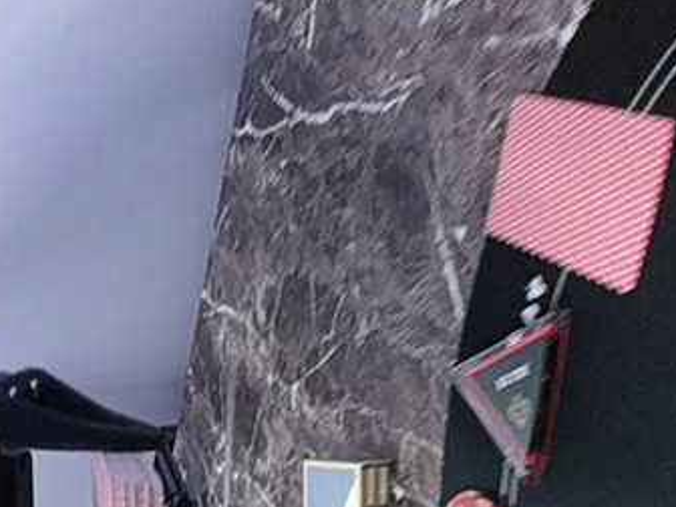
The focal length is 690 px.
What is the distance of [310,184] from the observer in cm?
47.8

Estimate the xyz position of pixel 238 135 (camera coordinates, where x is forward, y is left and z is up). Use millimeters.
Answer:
(611, 88, 106)

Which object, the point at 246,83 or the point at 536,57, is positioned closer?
the point at 536,57

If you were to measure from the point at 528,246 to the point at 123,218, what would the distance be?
0.459 meters

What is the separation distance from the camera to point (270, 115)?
0.552 meters

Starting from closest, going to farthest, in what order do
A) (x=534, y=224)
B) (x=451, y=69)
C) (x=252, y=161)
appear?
(x=534, y=224), (x=451, y=69), (x=252, y=161)

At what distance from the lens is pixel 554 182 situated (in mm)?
275

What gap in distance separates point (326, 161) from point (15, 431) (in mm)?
283

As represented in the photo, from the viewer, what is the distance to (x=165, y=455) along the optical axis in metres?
0.729

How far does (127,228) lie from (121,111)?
0.115m

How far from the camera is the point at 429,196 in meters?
0.356

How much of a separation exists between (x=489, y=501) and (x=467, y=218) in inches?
5.18

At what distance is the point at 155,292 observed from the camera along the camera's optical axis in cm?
67.8

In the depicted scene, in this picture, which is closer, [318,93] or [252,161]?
[318,93]

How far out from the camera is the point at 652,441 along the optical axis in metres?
0.221

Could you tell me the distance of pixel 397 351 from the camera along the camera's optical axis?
0.369 m

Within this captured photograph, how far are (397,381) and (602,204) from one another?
159 mm

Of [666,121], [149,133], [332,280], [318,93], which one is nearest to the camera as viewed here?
[666,121]

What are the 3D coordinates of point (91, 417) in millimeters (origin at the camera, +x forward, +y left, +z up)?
(274, 104, -70)

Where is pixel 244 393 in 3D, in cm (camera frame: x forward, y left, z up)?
(55.1, 7.5, -11.4)

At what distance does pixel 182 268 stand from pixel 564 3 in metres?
0.497

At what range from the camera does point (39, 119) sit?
58.1 cm

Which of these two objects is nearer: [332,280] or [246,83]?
[332,280]
